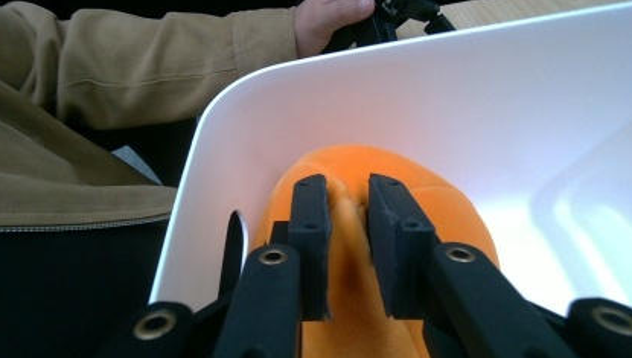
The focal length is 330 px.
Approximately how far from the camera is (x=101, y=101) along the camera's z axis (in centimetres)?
33.3

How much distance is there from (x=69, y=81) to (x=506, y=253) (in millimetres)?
406

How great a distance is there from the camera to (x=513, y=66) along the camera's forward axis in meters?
0.159

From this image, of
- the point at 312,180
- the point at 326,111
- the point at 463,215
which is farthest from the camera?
the point at 326,111

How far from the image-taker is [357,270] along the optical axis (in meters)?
0.094

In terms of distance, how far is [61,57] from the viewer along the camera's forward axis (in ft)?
1.023

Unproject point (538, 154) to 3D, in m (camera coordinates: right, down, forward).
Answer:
(0.143, -0.016, 0.210)

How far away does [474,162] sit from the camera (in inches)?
8.47

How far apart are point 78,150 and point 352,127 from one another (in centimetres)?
30.5

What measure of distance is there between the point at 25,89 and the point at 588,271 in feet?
1.578

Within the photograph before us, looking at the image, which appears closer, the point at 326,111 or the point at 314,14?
the point at 326,111

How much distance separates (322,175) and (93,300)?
0.668ft

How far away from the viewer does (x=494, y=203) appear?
243 millimetres

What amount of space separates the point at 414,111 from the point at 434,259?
0.414ft

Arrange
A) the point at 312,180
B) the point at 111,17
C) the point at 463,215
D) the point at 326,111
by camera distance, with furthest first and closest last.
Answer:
1. the point at 111,17
2. the point at 326,111
3. the point at 463,215
4. the point at 312,180

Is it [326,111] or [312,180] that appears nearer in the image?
[312,180]

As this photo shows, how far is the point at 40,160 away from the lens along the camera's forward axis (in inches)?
10.46

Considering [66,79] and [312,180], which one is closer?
[312,180]

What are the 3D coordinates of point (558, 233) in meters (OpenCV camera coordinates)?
(0.170, 0.038, 0.229)

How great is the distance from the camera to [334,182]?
0.121m

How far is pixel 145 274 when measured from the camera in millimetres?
252

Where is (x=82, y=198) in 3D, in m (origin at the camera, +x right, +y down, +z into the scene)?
(-0.165, 0.014, 0.234)

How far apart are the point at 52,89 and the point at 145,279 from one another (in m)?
0.215
